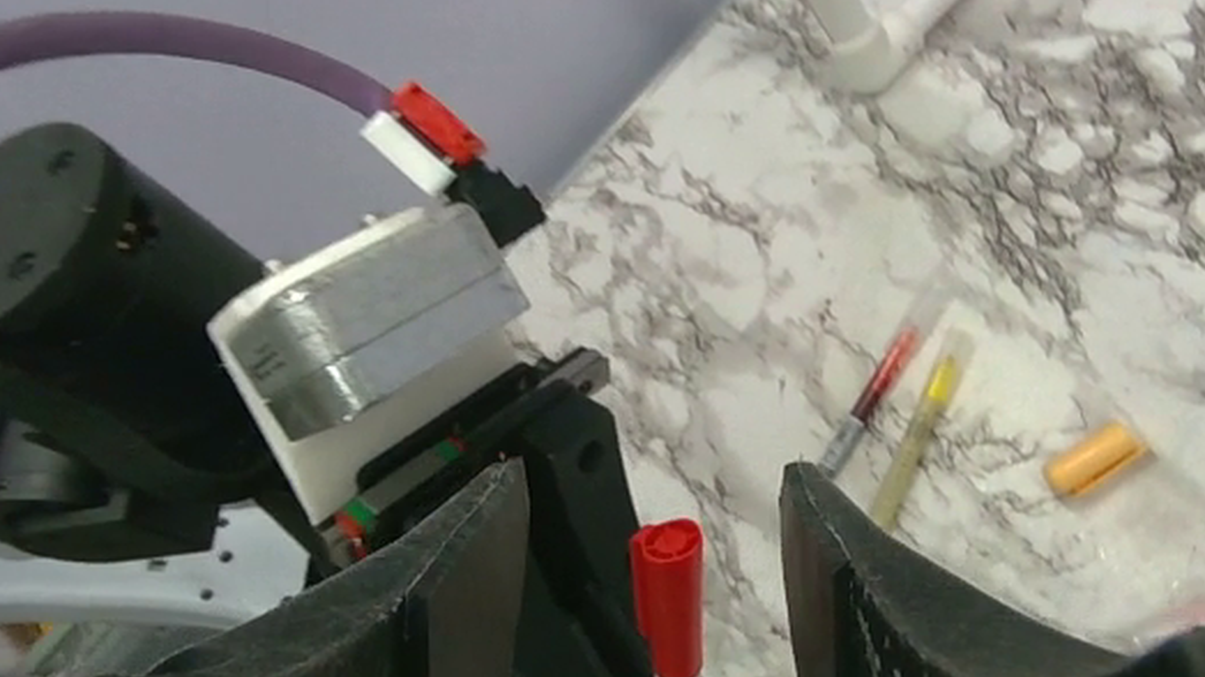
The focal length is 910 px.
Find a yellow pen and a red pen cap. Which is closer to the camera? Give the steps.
Yellow pen: pixel (943, 381), depth ~ 46.3 cm
Red pen cap: pixel (667, 553), depth ~ 16.9 cm
Comparison: 16.9 < 46.3
Closer to the camera: red pen cap
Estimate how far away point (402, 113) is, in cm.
16.9
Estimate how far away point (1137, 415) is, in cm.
41.1
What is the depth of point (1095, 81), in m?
0.490
